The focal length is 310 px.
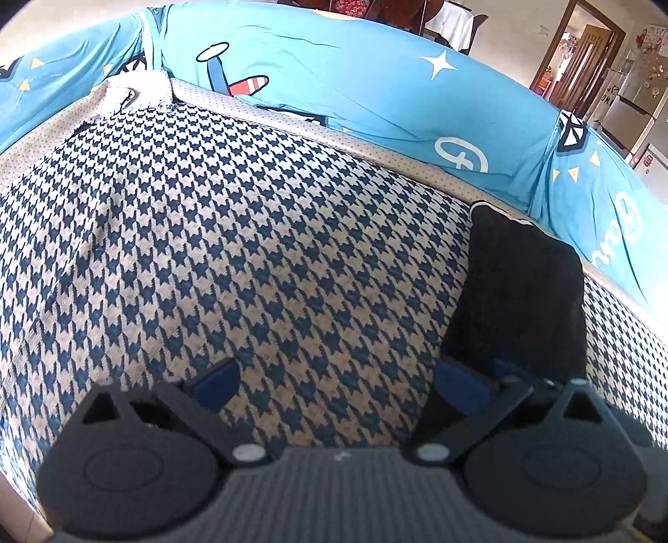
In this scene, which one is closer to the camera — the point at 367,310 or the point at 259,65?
the point at 367,310

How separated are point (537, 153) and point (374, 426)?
387mm

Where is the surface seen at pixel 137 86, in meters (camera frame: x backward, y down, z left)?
(-0.356, -0.340, 0.342)

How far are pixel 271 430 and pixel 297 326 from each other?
8.0 centimetres

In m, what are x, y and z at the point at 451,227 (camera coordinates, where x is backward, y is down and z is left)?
(-0.331, -0.068, -0.126)

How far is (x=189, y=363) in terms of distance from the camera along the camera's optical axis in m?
0.192

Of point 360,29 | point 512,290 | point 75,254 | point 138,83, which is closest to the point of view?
point 75,254

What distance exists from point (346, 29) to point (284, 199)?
0.891 feet

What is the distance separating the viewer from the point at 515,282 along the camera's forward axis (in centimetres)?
28.0

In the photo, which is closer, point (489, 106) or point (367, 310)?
point (367, 310)

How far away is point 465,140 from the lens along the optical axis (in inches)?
13.98

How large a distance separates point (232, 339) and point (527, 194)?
0.403m

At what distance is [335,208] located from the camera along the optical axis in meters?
0.308

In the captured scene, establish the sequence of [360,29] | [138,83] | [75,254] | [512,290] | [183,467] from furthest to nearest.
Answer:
[138,83] → [360,29] → [512,290] → [75,254] → [183,467]

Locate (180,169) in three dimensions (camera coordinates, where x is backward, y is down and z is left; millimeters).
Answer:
(-294, -132, 177)

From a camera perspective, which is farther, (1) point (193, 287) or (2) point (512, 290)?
(2) point (512, 290)

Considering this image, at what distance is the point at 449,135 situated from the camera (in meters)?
0.358

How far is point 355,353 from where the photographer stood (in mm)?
229

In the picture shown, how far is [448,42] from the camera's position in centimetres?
125.6

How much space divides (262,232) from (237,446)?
23.3 centimetres

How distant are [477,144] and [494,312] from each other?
0.762ft

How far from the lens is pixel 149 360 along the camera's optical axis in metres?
0.181

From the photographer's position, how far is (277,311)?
9.14 inches
